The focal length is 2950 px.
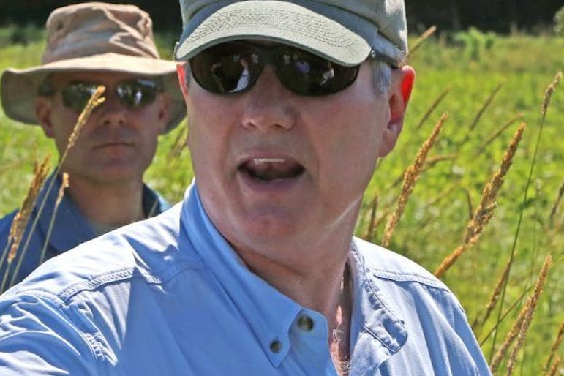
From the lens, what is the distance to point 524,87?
36.0 m

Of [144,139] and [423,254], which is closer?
[144,139]

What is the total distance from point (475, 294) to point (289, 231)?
9.08 m

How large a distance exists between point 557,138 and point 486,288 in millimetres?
14286

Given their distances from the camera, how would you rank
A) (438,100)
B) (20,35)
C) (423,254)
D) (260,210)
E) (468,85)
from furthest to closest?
(20,35), (468,85), (423,254), (438,100), (260,210)

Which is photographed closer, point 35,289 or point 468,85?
point 35,289

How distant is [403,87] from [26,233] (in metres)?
2.64

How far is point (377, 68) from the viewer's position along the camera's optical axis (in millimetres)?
4353

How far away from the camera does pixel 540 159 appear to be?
24985 millimetres

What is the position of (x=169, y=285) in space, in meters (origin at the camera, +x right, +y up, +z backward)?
(-0.15, -0.13, -3.83)

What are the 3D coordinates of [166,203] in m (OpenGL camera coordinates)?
(-0.33, -0.05, -8.45)

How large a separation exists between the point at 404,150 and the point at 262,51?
16207mm

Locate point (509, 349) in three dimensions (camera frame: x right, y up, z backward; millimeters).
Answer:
(384, -272, -4978)

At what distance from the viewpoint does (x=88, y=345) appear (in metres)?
3.50

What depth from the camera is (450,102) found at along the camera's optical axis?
30991 millimetres

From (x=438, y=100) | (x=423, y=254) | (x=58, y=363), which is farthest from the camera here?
(x=423, y=254)

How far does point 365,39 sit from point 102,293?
0.75 m

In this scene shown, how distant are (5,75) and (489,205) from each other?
423cm

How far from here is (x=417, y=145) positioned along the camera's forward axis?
22737 mm

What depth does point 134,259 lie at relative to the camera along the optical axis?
3.83 metres

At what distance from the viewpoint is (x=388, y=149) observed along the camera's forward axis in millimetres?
4618

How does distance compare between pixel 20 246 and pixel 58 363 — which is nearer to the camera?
pixel 58 363

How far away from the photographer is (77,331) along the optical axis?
3.49 m
